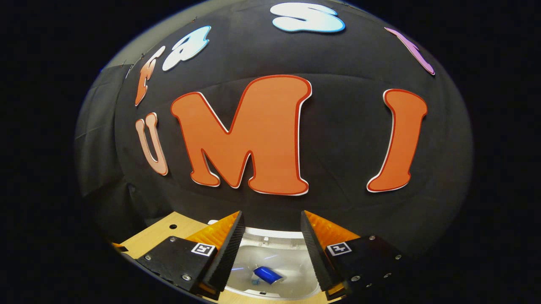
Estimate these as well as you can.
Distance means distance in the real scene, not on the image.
pixel [320, 164]–pixel [183, 142] distance: 14.1 in
farther object (pixel [307, 235] | pixel [188, 123]): pixel [188, 123]
pixel [182, 226] to pixel [260, 218] straight line: 21.9 in
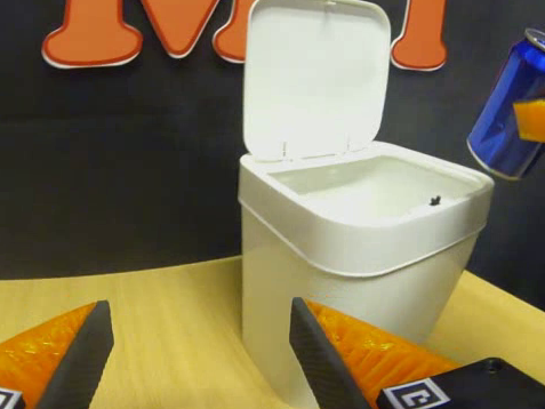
pixel [218, 214]–the desk located at [152, 323] distance: 8.8 in
farther object (the bin located at [358, 245] | the desk located at [152, 323]): the desk
the bin located at [358, 245] to pixel [290, 74] straight line: 8.7 in
